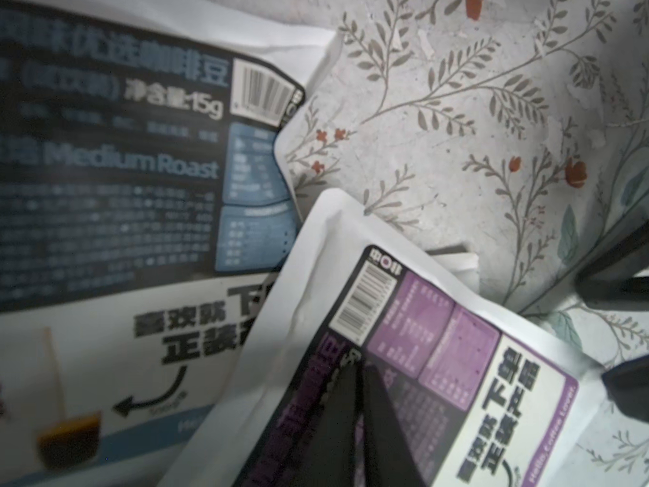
Is the purple pouch located at (x=470, y=360) positioned less than 8 centimeters from the arm's fingertips?
yep
Where is the grey-blue pouch located at (x=71, y=160) relative to my fingertips, in my own frame (cm)?
left 5.8 centimeters, up 6.5 centimeters, back 0.0 centimeters
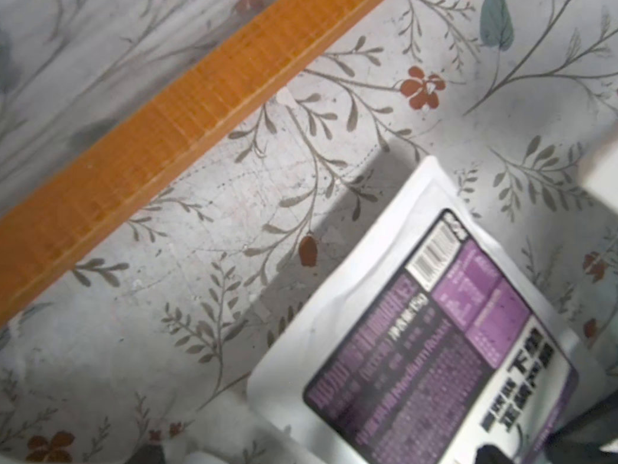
Is the purple pouch located at (x=419, y=352) positioned less than 13 centimeters from the arm's fingertips?
yep
